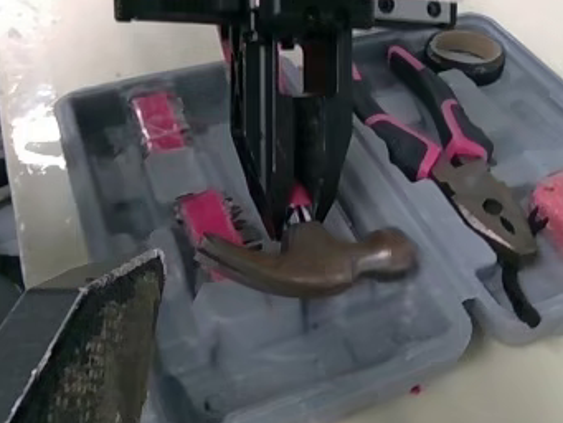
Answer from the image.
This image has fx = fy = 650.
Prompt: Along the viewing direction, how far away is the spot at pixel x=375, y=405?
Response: Looks like 219 mm.

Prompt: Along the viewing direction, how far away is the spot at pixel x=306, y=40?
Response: Looks like 223 mm.

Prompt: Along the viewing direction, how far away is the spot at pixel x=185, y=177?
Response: Looks like 279 mm.

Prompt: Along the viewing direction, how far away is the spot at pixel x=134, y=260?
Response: Looks like 94 mm.

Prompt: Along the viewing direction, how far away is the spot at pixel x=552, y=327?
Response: Looks like 227 mm.

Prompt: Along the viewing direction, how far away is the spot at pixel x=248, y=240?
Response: Looks like 258 mm.

